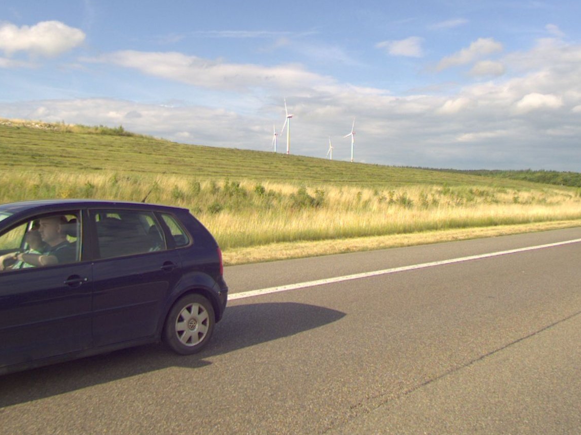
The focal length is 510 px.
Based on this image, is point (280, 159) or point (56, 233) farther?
point (280, 159)

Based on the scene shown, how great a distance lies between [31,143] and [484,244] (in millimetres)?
43742

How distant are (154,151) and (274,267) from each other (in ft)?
167

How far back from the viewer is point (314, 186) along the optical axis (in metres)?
45.9

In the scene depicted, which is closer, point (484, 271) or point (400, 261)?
point (484, 271)

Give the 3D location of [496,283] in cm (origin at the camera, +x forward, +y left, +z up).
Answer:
(902, -344, -106)

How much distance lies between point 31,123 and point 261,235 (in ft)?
218

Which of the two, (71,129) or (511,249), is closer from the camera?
(511,249)

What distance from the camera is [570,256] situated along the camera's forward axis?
44.3ft

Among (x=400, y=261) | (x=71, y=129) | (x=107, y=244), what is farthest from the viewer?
(x=71, y=129)

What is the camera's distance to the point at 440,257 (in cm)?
1299

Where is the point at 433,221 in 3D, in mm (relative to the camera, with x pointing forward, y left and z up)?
(24168, -6490, -165)

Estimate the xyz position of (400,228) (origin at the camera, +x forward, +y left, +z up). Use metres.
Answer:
(22.01, -4.57, -0.43)

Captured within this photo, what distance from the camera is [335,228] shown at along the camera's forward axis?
19.1m

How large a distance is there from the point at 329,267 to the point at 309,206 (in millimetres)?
19679

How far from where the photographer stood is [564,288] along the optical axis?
345 inches

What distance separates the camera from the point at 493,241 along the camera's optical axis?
17.8 meters

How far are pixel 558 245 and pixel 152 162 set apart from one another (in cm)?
4041

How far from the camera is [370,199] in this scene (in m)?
40.6

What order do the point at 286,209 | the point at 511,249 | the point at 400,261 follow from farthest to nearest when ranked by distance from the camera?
the point at 286,209 → the point at 511,249 → the point at 400,261

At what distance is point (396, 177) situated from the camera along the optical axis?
77927mm

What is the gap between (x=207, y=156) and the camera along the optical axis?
63.4m

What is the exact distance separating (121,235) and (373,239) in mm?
14459
